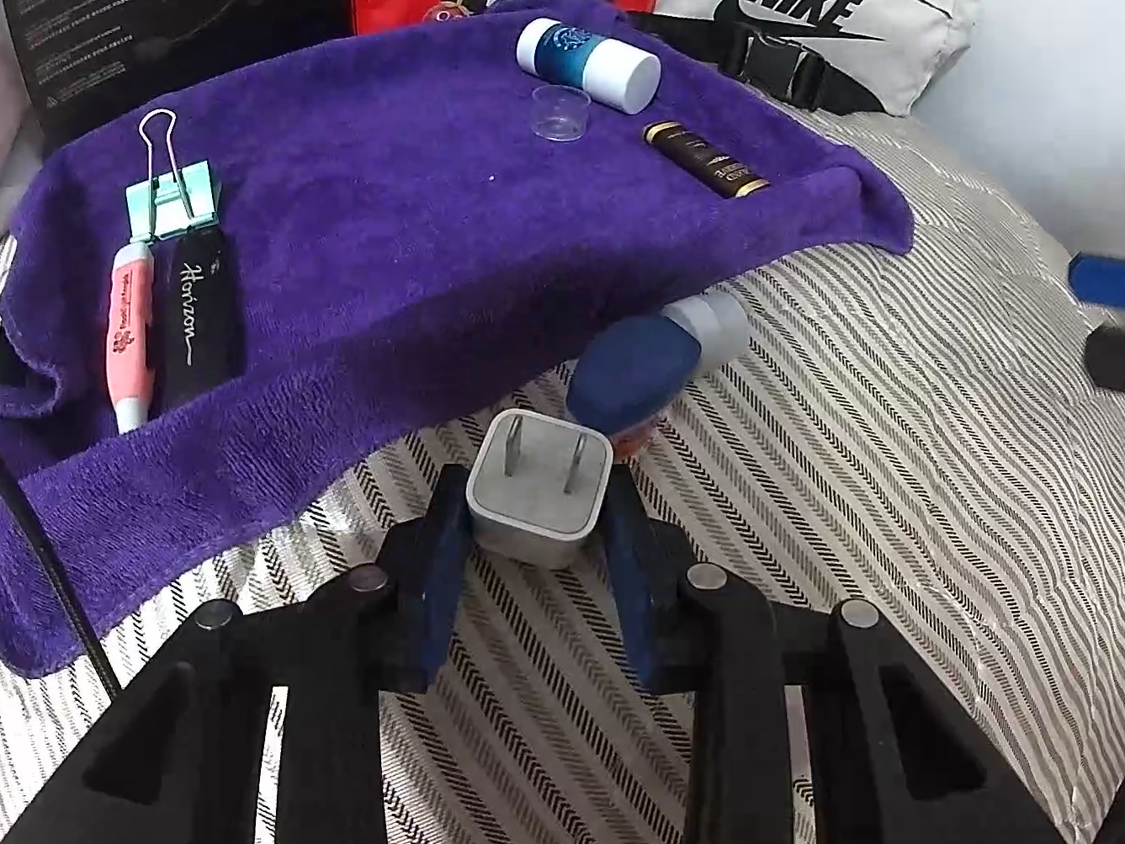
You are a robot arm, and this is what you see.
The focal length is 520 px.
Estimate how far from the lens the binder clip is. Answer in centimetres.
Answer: 16.7 cm
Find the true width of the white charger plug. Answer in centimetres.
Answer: 2.8 cm
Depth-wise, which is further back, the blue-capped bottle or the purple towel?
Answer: the purple towel
